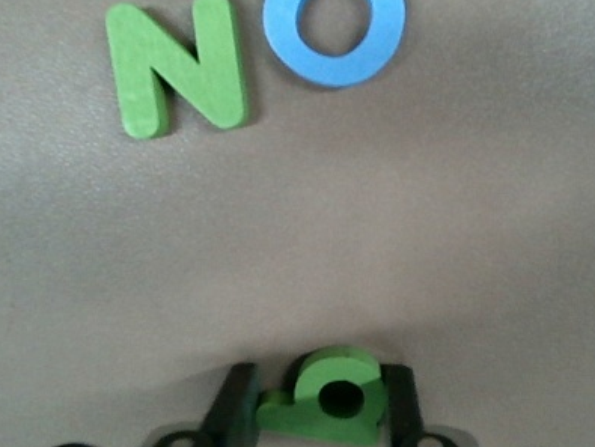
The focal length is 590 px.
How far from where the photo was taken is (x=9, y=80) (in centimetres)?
15.1

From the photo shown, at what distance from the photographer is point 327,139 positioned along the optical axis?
0.146 metres

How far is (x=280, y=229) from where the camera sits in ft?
0.498

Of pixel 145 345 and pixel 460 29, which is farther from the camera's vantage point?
pixel 145 345

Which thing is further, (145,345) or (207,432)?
(145,345)

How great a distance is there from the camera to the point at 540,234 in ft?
0.479

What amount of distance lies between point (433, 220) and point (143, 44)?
0.082 meters

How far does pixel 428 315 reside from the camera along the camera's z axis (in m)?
0.153

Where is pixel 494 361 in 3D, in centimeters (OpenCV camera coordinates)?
(5.3, 3.7, 15.4)

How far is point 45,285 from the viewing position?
16.1 centimetres

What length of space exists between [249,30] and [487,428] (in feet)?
0.402

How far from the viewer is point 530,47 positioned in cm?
13.7

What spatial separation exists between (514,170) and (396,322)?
50 millimetres

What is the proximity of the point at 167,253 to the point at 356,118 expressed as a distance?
0.196ft

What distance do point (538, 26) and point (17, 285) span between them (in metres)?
0.149

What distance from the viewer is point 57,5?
0.146 metres

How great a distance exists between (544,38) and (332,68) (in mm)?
53

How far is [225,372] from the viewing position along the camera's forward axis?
0.161 metres

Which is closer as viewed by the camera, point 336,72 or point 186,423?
point 336,72

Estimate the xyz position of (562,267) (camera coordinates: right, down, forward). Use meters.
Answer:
(0.069, 0.012, 0.147)

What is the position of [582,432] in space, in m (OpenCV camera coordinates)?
(0.078, 0.058, 0.156)
